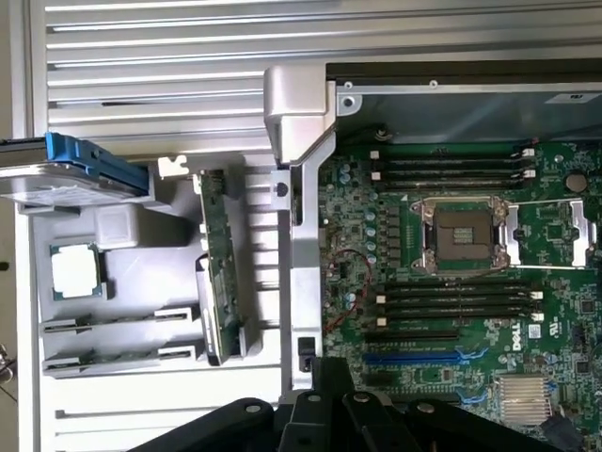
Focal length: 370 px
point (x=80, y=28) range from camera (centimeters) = 40
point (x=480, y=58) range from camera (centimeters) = 38
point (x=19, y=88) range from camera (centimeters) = 39
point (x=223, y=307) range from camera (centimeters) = 31
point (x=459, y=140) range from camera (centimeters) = 36
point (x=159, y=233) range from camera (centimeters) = 29
